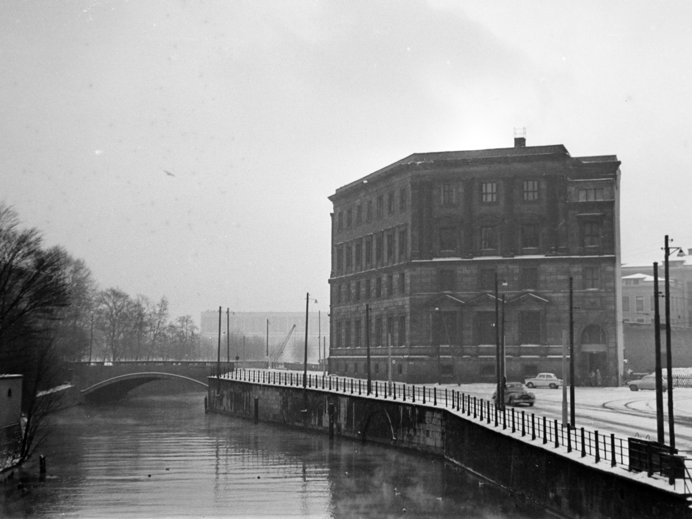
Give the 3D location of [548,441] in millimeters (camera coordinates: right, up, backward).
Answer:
(7019, -6305, -29335)

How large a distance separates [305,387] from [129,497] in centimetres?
2907

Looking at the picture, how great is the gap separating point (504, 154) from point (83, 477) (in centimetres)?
4831

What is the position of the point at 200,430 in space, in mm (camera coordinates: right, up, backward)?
(-11487, -13528, -67744)

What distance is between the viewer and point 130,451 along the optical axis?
5486 centimetres

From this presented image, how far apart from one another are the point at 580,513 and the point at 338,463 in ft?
78.2

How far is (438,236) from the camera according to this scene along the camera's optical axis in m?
79.7

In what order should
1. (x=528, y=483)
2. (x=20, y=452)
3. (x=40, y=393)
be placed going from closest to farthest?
(x=528, y=483), (x=20, y=452), (x=40, y=393)

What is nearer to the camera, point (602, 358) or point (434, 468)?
point (434, 468)

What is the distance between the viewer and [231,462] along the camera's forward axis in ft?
164

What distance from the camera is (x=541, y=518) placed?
1072 inches

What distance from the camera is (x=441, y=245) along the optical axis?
79615 millimetres

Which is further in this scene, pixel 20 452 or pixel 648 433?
pixel 20 452

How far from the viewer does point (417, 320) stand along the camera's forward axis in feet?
258

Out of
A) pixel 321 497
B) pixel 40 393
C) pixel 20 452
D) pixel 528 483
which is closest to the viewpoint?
pixel 528 483

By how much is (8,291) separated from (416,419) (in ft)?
94.0

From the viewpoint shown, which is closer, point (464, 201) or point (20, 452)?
point (20, 452)

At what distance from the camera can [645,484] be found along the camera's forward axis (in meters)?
20.6

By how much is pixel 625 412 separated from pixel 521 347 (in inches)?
1171

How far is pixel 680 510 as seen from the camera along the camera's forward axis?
751 inches

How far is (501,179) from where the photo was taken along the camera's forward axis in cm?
7761

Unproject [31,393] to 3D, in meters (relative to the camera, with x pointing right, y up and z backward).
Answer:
(-21.72, -9.25, -59.46)

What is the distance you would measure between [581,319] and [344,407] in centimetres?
2664
